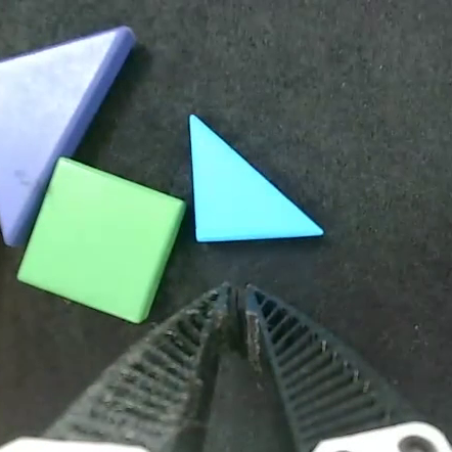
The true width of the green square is 3.8 cm.
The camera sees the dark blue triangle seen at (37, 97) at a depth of 12.9 cm.
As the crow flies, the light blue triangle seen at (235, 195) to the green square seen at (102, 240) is 4.0 cm.
